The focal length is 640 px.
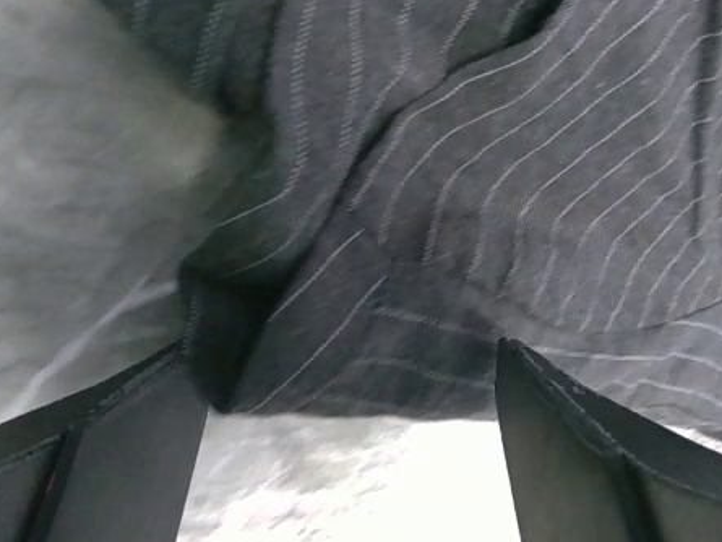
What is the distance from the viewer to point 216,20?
0.097 meters

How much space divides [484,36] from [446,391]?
0.081 metres

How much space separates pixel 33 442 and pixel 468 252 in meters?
0.100

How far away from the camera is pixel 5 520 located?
0.233 feet

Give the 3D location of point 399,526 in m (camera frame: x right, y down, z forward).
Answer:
(0.015, 0.095, 0.235)

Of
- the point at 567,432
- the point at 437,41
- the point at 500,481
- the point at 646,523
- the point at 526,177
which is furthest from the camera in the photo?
the point at 500,481

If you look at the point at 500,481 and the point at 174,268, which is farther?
the point at 500,481

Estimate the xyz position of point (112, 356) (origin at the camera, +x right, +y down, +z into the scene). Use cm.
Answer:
(-5.5, 1.9, 14.3)

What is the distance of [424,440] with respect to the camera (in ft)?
0.709

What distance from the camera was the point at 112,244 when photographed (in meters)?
0.130

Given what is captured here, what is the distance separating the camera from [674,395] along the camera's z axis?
0.727ft

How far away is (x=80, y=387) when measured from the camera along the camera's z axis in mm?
142

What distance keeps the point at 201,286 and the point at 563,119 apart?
9.3cm

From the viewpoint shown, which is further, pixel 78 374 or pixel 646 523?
pixel 78 374

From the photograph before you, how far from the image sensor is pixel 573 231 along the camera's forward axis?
0.570ft

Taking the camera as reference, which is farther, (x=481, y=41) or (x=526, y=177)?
(x=526, y=177)

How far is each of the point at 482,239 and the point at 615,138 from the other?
0.046 m

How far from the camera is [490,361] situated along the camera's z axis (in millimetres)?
159

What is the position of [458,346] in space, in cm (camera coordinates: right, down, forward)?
(2.3, 1.8, 15.0)

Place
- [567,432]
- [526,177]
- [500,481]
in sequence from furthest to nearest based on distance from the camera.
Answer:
1. [500,481]
2. [526,177]
3. [567,432]

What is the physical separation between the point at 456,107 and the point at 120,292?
81mm

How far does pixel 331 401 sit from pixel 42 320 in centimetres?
6.2

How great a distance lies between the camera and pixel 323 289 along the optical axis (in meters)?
0.129
